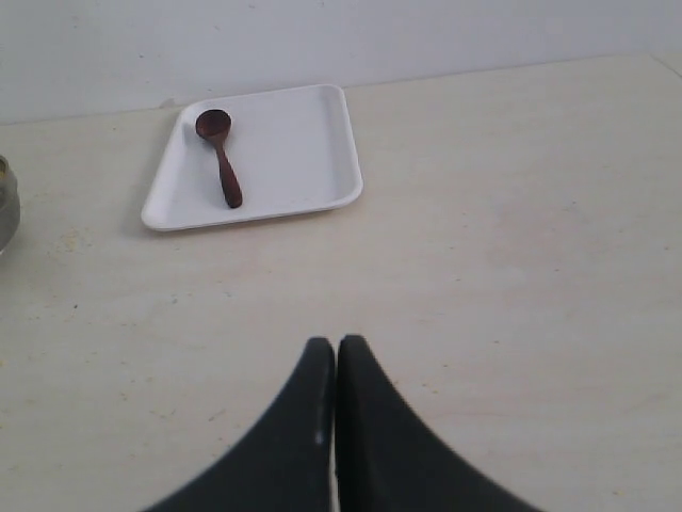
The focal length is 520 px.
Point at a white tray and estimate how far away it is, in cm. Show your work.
Location: (292, 155)
Endpoints: (158, 169), (354, 143)
Apparent size = √((354 − 158)² + (169 − 143)²) = 198 px
Real size ≈ 19.7 cm
Depth = focal length × real size ÷ apparent size = 520 × 19.7 ÷ 198 = 51.7 cm
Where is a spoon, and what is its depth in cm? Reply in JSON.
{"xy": [214, 123], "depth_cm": 58.2}
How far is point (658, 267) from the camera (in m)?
0.361
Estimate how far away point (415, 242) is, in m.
0.408
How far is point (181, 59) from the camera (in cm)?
63.4
